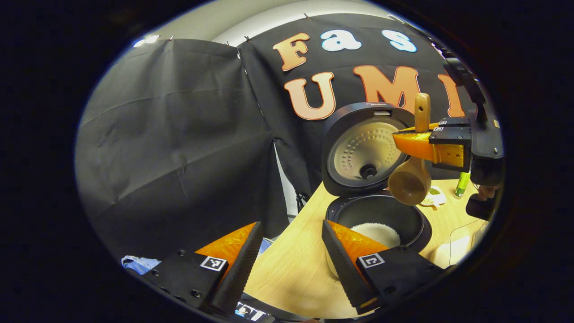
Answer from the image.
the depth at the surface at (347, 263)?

6.3 centimeters.

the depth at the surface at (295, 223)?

50.0 centimeters.

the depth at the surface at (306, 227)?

46.5 centimeters.

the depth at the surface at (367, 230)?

32.6 centimeters.

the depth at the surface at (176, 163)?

42.8 centimeters.

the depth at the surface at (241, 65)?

79.7 centimeters.

